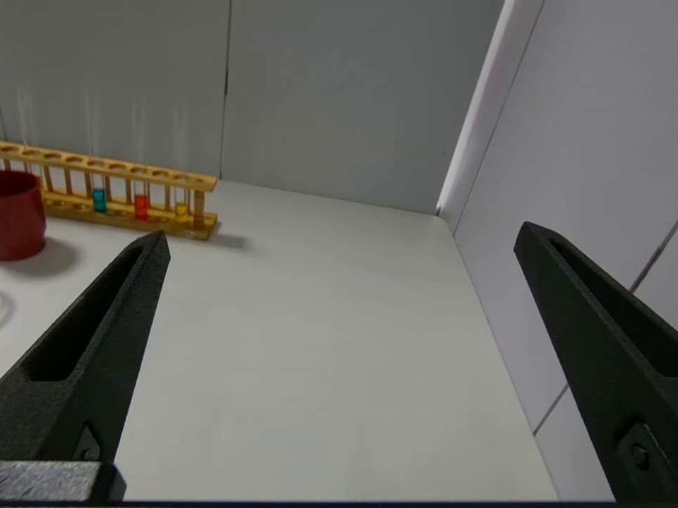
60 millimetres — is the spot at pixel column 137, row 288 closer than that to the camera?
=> No
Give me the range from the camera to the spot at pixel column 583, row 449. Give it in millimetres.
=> 396 millimetres
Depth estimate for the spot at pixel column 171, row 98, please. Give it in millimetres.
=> 756 millimetres
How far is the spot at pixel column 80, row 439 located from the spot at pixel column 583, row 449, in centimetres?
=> 42.8 centimetres
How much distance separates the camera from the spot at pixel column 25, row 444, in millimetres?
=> 63 millimetres
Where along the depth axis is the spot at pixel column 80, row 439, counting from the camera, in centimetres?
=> 7.4 centimetres
